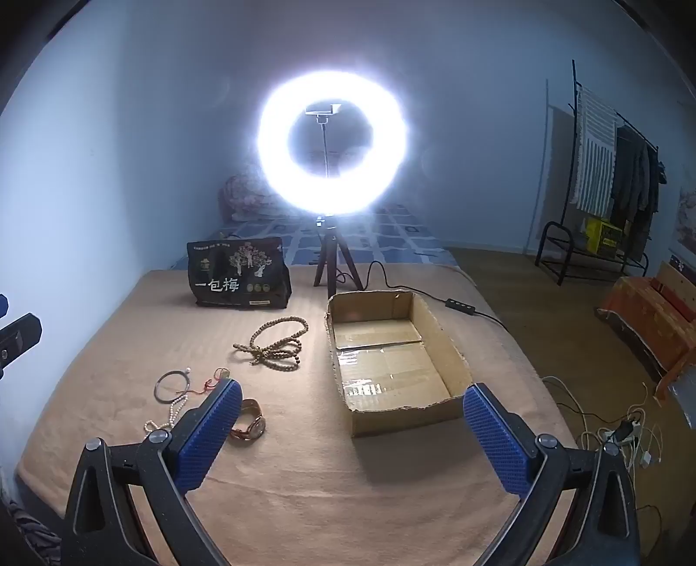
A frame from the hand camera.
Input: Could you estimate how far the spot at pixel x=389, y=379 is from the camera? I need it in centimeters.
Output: The depth is 39.4 cm.
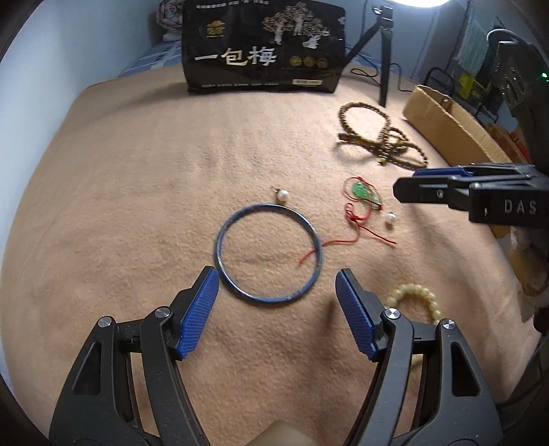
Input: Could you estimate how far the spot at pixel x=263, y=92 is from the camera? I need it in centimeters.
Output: The depth is 26.3 cm.
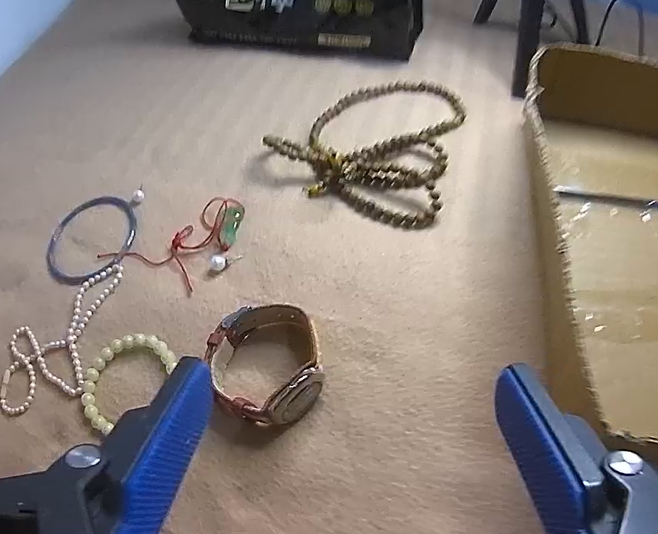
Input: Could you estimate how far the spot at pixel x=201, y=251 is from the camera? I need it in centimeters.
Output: The depth is 27.6 cm.
